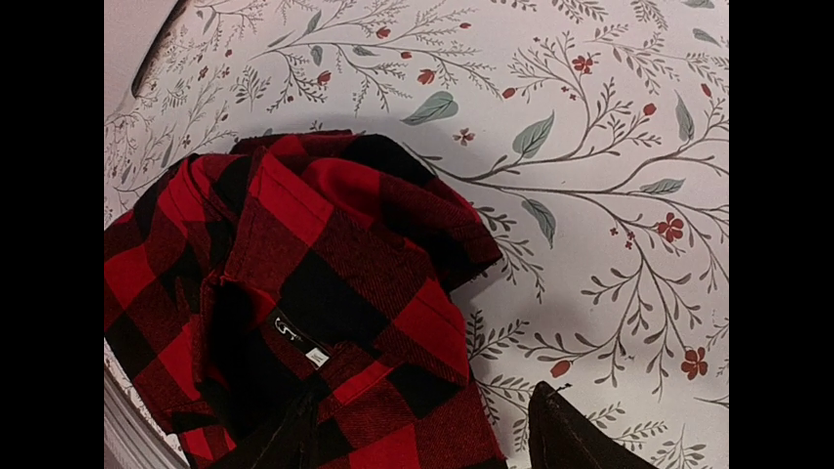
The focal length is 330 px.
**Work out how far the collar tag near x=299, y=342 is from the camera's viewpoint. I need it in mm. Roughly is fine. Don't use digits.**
one hundred fifty millimetres

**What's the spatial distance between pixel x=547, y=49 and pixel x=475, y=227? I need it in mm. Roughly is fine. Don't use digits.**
one hundred thirty millimetres

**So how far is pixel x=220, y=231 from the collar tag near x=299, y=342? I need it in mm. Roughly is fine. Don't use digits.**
seventy millimetres

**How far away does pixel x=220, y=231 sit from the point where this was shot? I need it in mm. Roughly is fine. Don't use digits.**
one hundred fifty-two millimetres

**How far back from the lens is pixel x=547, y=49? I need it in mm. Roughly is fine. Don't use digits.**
one hundred seventy-one millimetres

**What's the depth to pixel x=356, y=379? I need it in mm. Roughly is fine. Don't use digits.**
one hundred forty-three millimetres

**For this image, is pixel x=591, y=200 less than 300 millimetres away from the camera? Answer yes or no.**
yes

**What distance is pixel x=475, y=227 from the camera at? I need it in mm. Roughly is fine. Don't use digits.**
one hundred thirty millimetres

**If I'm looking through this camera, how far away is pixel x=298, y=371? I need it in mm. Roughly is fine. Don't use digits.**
one hundred fifty-five millimetres

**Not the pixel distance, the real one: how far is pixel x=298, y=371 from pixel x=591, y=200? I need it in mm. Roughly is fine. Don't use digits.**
one hundred seventy-five millimetres

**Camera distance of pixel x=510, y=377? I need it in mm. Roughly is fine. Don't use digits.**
one hundred fifty-five millimetres

